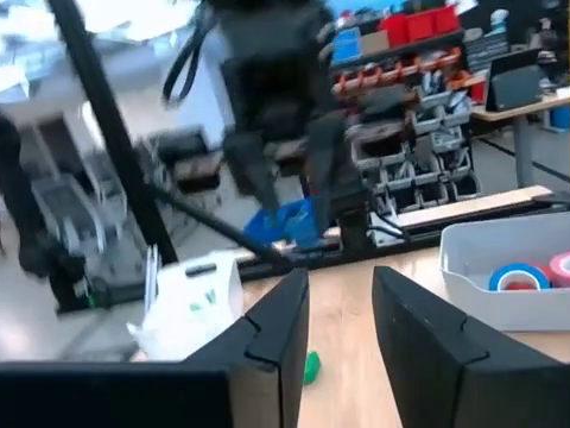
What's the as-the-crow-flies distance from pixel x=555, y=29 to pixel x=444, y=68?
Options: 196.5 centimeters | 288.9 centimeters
288.9 centimeters
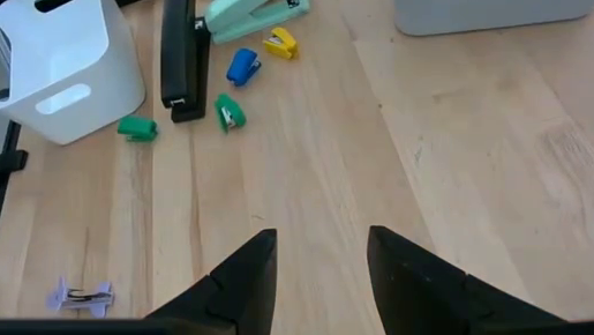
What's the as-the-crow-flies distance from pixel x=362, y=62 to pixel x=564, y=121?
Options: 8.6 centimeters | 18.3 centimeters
18.3 centimeters
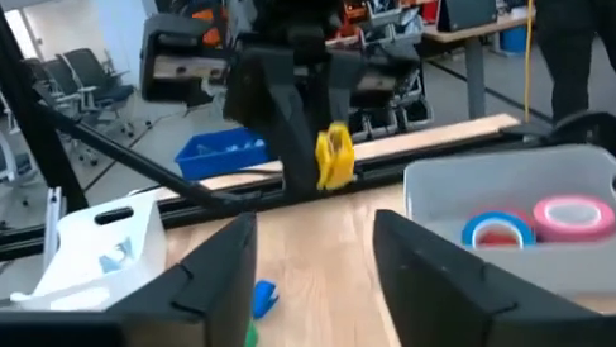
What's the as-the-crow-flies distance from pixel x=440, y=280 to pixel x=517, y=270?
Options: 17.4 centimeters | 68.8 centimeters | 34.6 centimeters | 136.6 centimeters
34.6 centimeters
